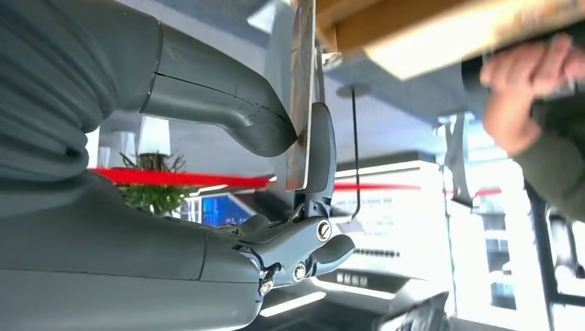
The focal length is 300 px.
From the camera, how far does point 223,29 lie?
160.2 centimetres

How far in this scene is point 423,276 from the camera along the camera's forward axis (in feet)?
13.536

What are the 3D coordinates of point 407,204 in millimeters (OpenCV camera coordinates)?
(1684, 513, 4325)

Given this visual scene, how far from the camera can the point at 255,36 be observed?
166.2cm

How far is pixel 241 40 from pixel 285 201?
1022mm

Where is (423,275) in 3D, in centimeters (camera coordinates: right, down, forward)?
(183.5, 148.5, 412.6)

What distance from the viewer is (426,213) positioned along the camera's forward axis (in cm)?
420.5

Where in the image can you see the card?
(301, 96)

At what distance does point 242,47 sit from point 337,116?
1486mm

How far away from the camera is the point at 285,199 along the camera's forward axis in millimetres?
1242

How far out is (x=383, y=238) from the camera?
4416 mm

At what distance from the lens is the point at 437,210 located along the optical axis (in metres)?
4.166

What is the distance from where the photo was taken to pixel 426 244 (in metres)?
4.158
